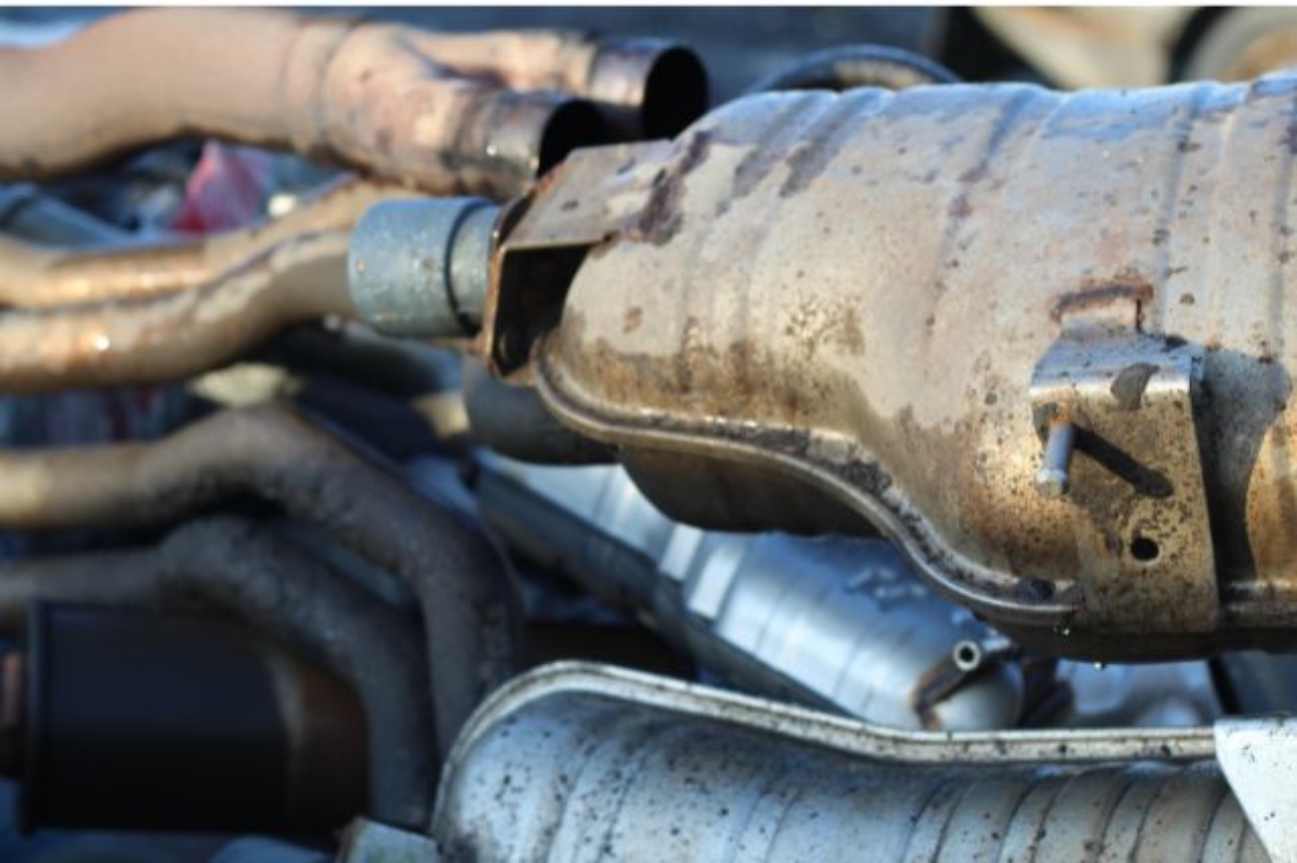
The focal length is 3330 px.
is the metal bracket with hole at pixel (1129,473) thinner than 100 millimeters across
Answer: yes
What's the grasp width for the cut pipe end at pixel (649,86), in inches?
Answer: 2.0 inches
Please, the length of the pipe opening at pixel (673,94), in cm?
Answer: 4.7 centimeters
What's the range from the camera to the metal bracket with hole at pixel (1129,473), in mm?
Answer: 1223 millimeters
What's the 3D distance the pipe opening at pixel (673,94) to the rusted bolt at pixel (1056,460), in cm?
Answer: 54.1 centimeters
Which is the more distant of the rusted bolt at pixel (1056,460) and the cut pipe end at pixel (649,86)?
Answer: the cut pipe end
